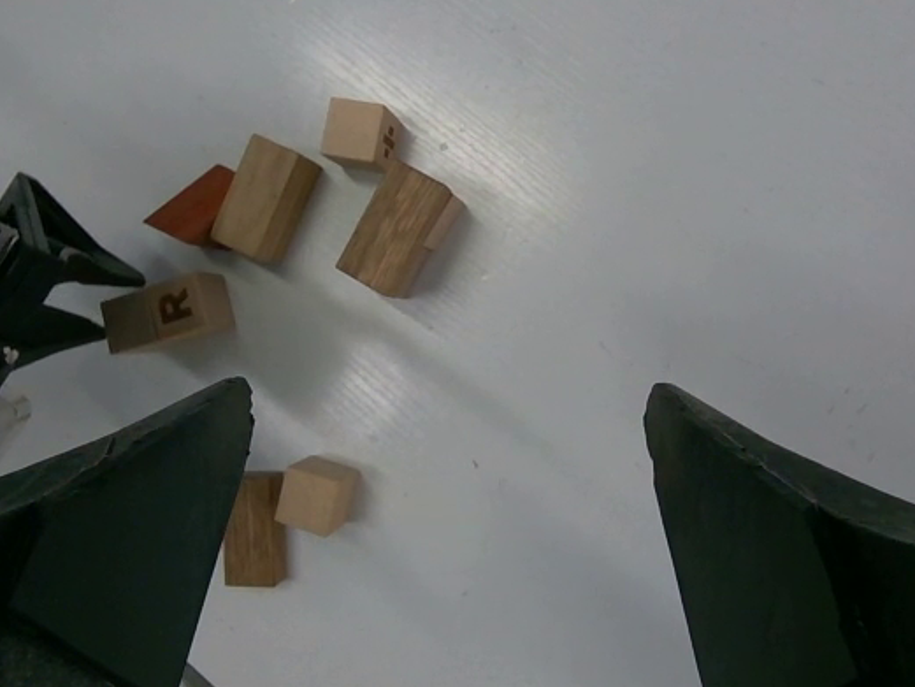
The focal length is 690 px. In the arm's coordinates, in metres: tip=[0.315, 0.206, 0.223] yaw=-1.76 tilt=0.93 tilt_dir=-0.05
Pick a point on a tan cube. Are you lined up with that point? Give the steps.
Tan cube: pixel (318, 491)
Where the gripper would land if it went straight down: (542, 363)
Offset right in the picture ≈ -0.109 m
Offset up in the picture ≈ -0.064 m
Picture right, in the arm's axes = (cos(yaw), sin(yaw)) = (cos(-1.76), sin(-1.76)) = (-0.188, -0.982)
Picture up, in the arm's axes = (-sin(yaw), cos(yaw)) = (0.982, -0.188)
Move = offset right × picture right + offset up × picture up = -0.109 × (-0.188, -0.982) + (-0.064) × (0.982, -0.188) = (-0.042, 0.119) m
New position = tip + move = (0.315, 0.206) + (-0.042, 0.119) = (0.273, 0.325) m
Length of the move = √((-0.042)² + 0.119²) = 0.126 m
Lined up (within 0.02 m)? 0.126 ≥ 0.02, so no
